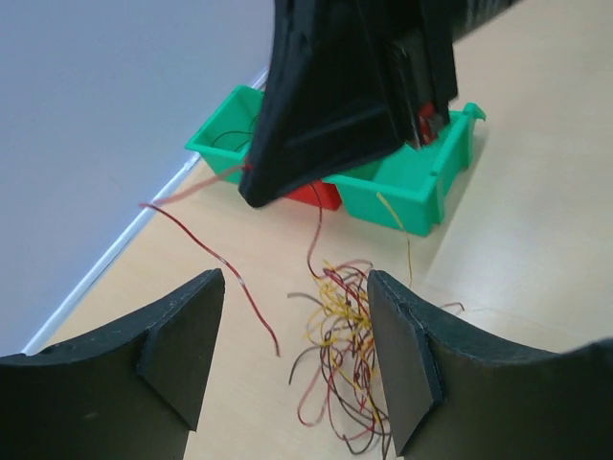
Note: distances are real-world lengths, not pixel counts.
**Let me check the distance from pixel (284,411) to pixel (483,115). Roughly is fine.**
391 mm

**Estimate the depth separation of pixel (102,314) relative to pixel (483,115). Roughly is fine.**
78 mm

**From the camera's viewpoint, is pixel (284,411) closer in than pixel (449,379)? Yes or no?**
no

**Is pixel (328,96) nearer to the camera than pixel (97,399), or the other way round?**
pixel (97,399)

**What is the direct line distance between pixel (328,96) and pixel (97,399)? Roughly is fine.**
130 mm

